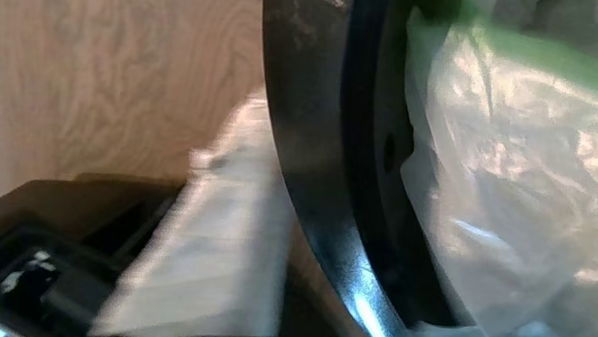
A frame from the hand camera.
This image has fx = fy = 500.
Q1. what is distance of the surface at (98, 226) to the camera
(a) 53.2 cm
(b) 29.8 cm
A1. a

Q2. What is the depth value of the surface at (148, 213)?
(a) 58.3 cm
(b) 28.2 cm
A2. a

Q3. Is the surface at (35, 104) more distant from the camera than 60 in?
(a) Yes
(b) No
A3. b

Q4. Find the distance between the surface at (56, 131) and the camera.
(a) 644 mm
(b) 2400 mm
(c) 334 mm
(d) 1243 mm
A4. a

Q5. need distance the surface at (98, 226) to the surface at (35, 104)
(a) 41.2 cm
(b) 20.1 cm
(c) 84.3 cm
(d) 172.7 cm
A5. b

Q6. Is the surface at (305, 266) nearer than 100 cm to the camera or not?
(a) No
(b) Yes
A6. b

